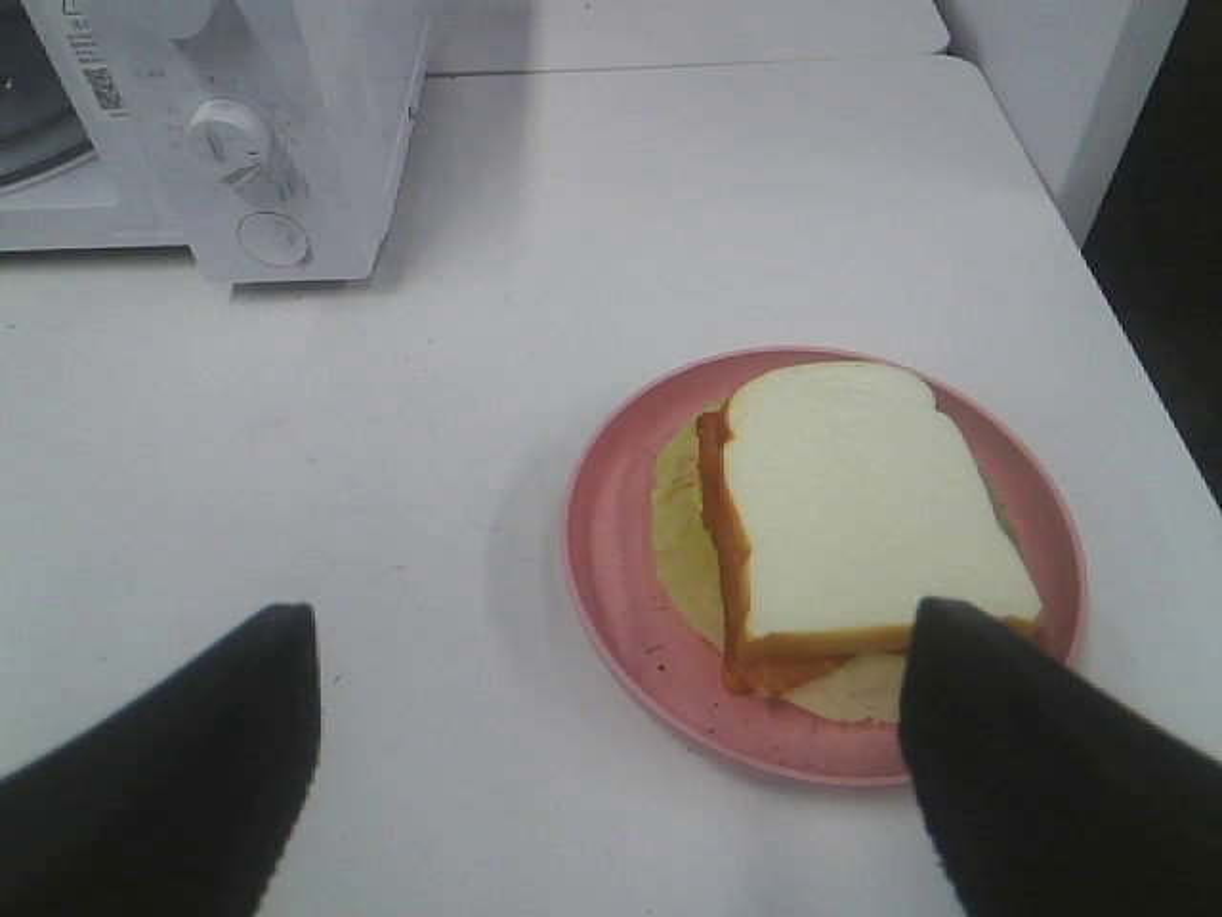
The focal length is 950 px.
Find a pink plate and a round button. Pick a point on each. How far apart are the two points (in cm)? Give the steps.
Pink plate: at (655, 654), depth ≈ 38.3 cm
Round button: at (273, 239), depth ≈ 50.7 cm
Gap across the image ≈ 27.2 cm
Depth gap = 50.7 - 38.3 = 12.4 cm
Straight-line distance = sqrt(gap across the image^2 + depth gap^2) = sqrt(27.2^2 + 12.4^2) = 29.9 cm
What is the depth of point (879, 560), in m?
0.354
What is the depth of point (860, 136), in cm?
64.0
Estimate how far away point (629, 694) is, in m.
0.372
